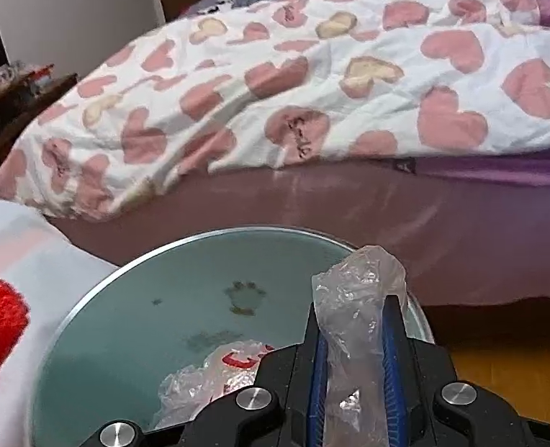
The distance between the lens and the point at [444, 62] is 66 cm.
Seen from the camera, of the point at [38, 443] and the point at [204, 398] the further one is the point at [38, 443].
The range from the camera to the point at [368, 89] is 68 cm.
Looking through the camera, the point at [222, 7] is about 157 cm away.
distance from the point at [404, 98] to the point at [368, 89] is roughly 6 cm
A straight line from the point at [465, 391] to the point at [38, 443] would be 21 cm long.
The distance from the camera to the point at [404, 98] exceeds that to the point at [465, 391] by 58 cm.
